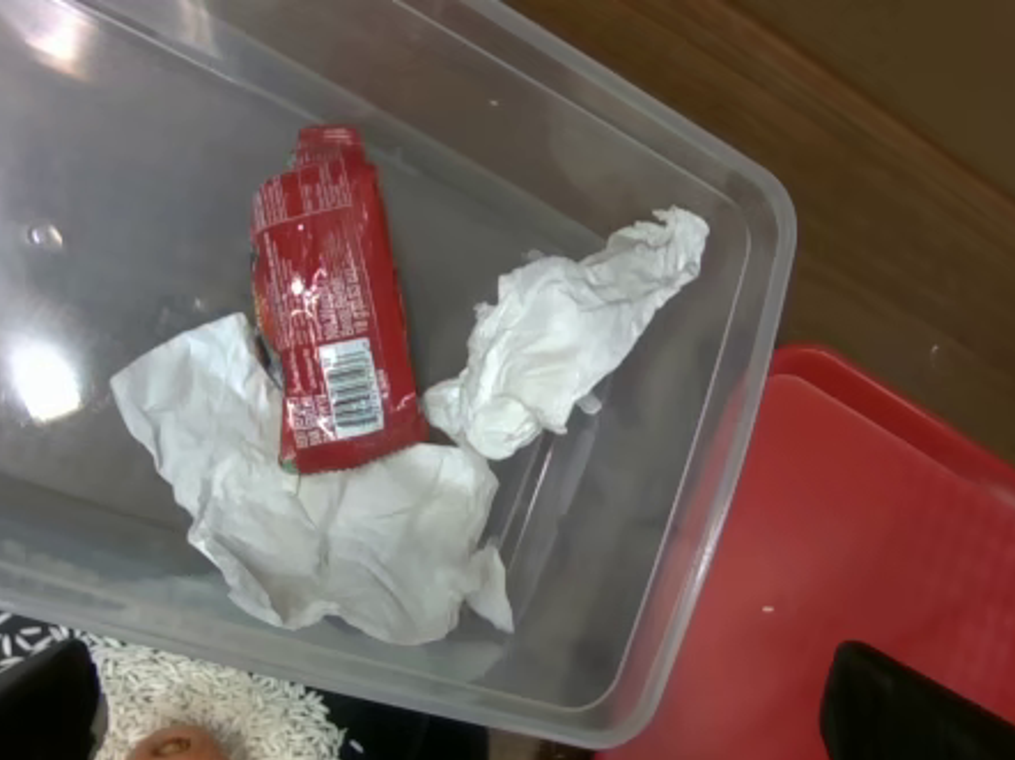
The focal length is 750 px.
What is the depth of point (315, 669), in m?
0.19
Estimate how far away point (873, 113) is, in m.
0.39
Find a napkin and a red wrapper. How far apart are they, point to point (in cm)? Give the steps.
Napkin: at (352, 529), depth ≈ 26.3 cm
Red wrapper: at (331, 299), depth ≈ 24.9 cm
Offset in the image plane ≈ 7.9 cm
Depth offset = 26.3 - 24.9 = 1.4 cm
Straight-line distance = √(offset in the image plane² + depth offset²) = √(7.9² + 1.4²) = 8.0 cm
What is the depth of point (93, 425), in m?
0.26
